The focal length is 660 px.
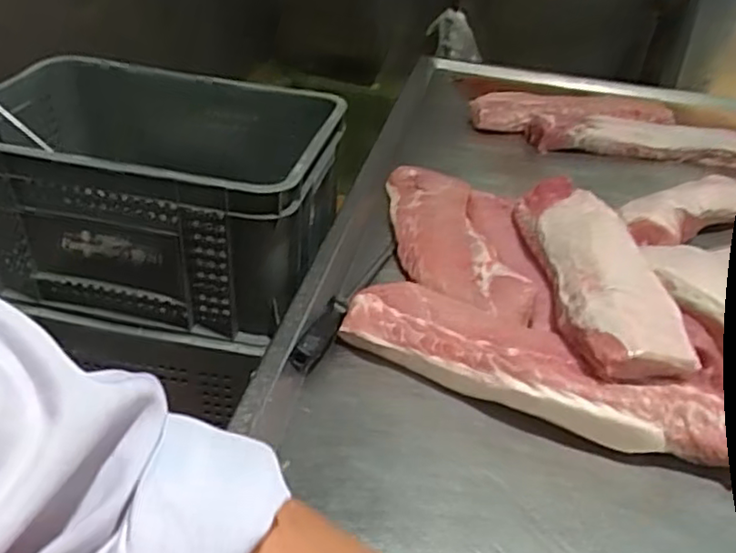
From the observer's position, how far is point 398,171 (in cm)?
119.1

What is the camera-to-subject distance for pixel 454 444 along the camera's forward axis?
2.333 ft

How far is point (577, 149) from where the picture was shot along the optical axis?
148.4 centimetres

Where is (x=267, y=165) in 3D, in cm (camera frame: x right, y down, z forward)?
(-17.9, -19.8, 117.0)

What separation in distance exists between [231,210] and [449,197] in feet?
1.410

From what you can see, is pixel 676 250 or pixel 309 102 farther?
pixel 309 102

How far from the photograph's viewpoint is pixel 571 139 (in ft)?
4.871

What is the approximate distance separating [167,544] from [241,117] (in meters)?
0.970

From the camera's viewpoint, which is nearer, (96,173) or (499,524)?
(499,524)

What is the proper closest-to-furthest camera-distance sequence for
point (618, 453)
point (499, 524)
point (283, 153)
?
point (499, 524)
point (618, 453)
point (283, 153)

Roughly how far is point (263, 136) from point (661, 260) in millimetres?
672

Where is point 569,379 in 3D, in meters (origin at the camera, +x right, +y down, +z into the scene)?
(0.219, 0.112, 0.716)

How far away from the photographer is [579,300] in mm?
788

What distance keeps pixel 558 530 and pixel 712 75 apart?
7.911 ft

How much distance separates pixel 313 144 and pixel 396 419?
0.409 metres

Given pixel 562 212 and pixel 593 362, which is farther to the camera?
pixel 562 212

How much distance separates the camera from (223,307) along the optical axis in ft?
3.083

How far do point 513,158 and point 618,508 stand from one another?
933 millimetres

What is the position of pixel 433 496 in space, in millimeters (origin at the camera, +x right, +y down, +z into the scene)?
(66, 218, 654)

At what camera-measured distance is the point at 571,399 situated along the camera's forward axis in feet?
2.345

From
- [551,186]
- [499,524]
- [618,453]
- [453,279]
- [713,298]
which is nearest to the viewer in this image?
[499,524]

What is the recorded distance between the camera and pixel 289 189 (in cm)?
82.0

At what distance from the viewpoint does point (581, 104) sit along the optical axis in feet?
5.377
